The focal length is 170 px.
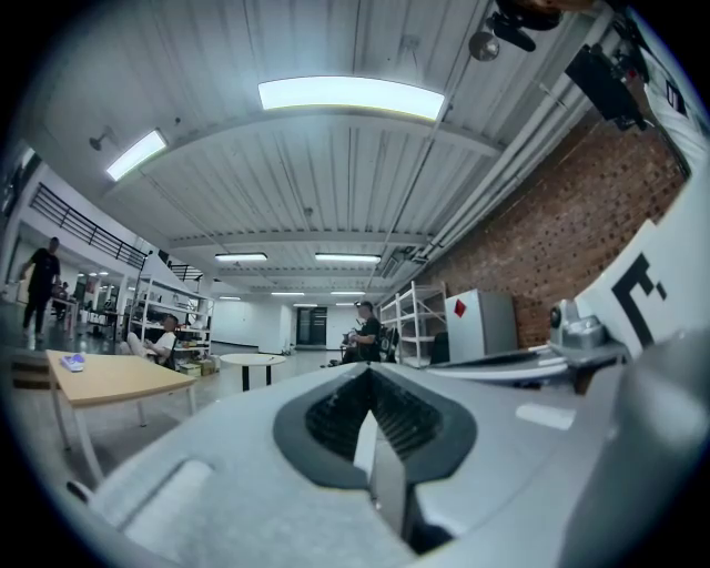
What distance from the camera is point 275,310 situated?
4364mm

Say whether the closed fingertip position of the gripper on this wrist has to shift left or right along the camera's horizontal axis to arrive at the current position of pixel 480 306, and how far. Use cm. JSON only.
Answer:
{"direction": "right", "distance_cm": 97.4}

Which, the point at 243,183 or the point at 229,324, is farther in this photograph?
the point at 229,324

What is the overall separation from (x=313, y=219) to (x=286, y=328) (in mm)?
3410

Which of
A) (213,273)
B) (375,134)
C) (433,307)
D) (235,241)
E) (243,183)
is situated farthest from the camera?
(213,273)

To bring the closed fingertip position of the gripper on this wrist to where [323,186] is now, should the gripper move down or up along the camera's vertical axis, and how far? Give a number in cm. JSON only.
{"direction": "up", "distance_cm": 113.6}

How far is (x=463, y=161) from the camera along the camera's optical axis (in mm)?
1303

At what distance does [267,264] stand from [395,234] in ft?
9.801

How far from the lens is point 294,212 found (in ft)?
6.889

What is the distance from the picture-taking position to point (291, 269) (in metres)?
3.992

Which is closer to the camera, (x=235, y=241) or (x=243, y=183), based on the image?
(x=243, y=183)

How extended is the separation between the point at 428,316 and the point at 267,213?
2899 millimetres

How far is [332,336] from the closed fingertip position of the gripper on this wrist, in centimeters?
482.4

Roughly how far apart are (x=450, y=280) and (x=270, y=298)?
4445 millimetres

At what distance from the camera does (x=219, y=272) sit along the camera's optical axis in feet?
11.442

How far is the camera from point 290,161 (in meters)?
1.352

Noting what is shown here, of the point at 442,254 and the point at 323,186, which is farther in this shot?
the point at 442,254

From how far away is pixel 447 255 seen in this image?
8.212 feet

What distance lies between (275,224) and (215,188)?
990mm

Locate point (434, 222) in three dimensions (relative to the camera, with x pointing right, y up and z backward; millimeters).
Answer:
(1133, 919, -2357)

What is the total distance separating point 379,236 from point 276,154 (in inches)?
70.76

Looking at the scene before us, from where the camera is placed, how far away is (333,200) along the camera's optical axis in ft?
6.354

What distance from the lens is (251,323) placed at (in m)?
4.118

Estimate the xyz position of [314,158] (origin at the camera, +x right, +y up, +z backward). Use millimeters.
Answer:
(-434, 1187, -1351)

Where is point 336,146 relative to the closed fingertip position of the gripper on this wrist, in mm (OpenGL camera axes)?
(-218, 1270, -1143)

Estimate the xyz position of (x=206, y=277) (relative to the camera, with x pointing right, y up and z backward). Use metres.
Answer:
(-3.734, 0.110, -3.243)

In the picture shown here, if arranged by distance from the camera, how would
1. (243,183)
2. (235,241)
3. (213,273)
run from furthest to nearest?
1. (213,273)
2. (235,241)
3. (243,183)
